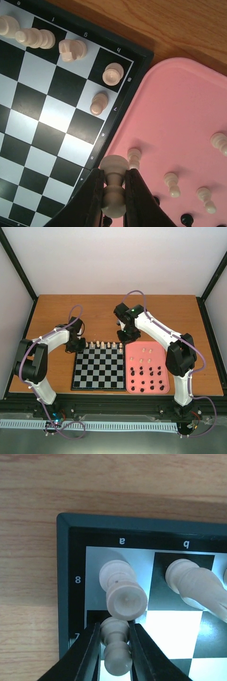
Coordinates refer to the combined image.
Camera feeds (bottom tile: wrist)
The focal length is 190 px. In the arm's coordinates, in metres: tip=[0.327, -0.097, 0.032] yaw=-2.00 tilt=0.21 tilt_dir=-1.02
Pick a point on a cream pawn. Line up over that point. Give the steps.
Cream pawn: at (116, 645)
Where the gripper would land: (114, 635)
Gap right in the image ≈ -0.001 m
Gap up in the image ≈ 0.003 m
Image right, in the arm's axes = (cos(yaw), sin(yaw)) = (cos(-2.00), sin(-2.00)) = (-0.416, -0.909)
Image up, in the arm's axes = (-sin(yaw), cos(yaw)) = (0.909, -0.416)
Move = gap right * image right + gap up * image up = -0.001 * (-0.416, -0.909) + 0.003 * (0.909, -0.416) = (0.003, 0.000) m
Target = tip + move = (0.327, -0.097) + (0.003, 0.000) = (0.330, -0.097) m
Distance to move = sqrt(0.003^2 + 0.000^2) = 0.003 m
Lined up before the move (within 0.02 m)? 0.003 < 0.02, so yes
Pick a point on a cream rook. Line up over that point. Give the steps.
Cream rook: at (122, 588)
Where the gripper would land: (114, 635)
Gap right in the image ≈ -0.001 m
Gap up in the image ≈ 0.036 m
Image right, in the arm's axes = (cos(yaw), sin(yaw)) = (cos(-2.00), sin(-2.00)) = (-0.416, -0.909)
Image up, in the arm's axes = (-sin(yaw), cos(yaw)) = (0.909, -0.416)
Move = gap right * image right + gap up * image up = -0.001 * (-0.416, -0.909) + 0.036 * (0.909, -0.416) = (0.033, -0.014) m
Target = tip + move = (0.327, -0.097) + (0.033, -0.014) = (0.360, -0.111) m
Distance to move = sqrt(0.033^2 + (-0.014)^2) = 0.036 m
Lined up before the move (within 0.02 m)? 0.036 >= 0.02, so no
